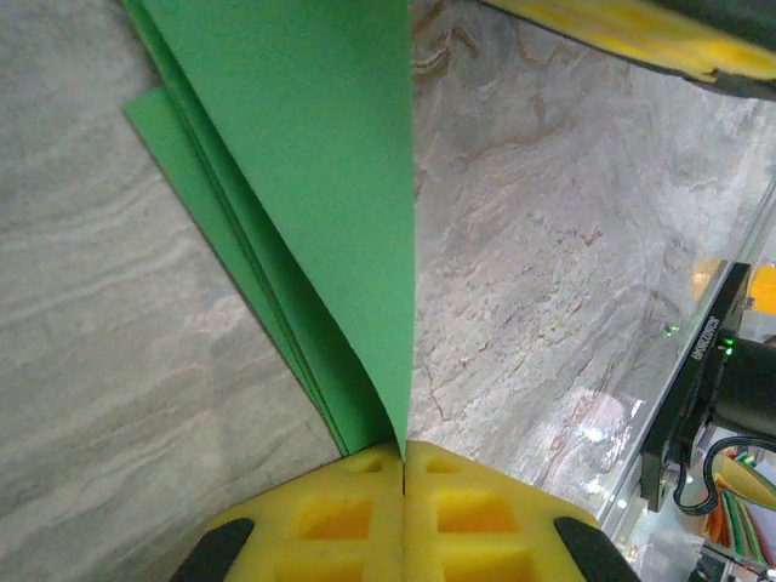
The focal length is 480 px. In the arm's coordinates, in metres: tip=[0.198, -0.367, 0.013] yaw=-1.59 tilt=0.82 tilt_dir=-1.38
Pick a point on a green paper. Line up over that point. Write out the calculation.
Green paper: at (313, 184)
Spot straight below the gripper: (389, 464)
Offset right in the image ~ -0.017 m
Offset up in the image ~ 0.056 m
Image right, in the arm's axes = (cos(yaw), sin(yaw)) = (cos(-1.59), sin(-1.59)) = (-0.019, -1.000)
Image up, in the arm's axes = (-sin(yaw), cos(yaw)) = (1.000, -0.019)
Move = offset right * image right + offset up * image up = -0.017 * (-0.019, -1.000) + 0.056 * (1.000, -0.019) = (0.056, 0.016) m
New position = tip + move = (0.198, -0.367) + (0.056, 0.016) = (0.254, -0.351) m
Length of the move = sqrt(0.056**2 + 0.016**2) = 0.058 m
Lined up before moving (within 0.02 m)? 0.058 >= 0.02, so no
